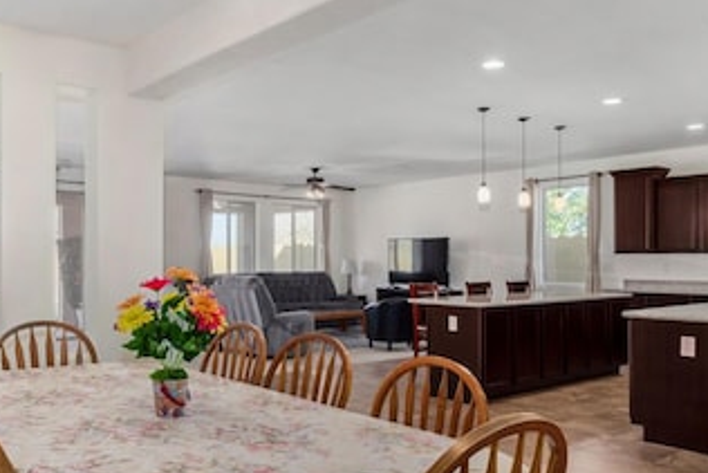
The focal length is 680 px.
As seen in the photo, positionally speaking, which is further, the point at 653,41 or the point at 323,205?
the point at 323,205

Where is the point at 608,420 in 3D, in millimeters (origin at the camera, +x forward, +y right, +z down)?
(5189, 1903, 1388)

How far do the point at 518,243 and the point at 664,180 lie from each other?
237 cm

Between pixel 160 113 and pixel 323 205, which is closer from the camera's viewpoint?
pixel 160 113

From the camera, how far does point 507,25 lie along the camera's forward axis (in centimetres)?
422

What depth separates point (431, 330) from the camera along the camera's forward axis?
6333 mm

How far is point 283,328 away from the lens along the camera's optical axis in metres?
7.89

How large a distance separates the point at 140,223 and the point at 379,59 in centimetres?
202

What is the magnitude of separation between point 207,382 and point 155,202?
2.24m

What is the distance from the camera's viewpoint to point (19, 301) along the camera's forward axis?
13.0ft

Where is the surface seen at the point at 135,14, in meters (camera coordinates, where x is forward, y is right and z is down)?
(3.91, -1.25, -1.26)

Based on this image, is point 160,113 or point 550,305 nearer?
point 160,113

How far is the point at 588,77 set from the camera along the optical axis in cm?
537

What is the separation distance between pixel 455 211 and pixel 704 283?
4000mm

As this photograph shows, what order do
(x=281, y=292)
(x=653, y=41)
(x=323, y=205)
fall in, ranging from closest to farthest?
(x=653, y=41) → (x=281, y=292) → (x=323, y=205)

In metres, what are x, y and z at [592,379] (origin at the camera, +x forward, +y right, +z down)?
(6.93, 2.38, 1.45)

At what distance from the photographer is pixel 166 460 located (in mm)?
1661

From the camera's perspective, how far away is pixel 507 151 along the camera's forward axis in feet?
29.1

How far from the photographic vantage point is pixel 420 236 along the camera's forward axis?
1192 centimetres

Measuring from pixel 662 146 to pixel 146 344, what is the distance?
7.99 meters

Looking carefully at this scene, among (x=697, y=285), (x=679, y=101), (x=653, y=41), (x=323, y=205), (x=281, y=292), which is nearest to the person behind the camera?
(x=653, y=41)

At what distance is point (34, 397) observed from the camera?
236 centimetres

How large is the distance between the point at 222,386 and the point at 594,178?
780 cm
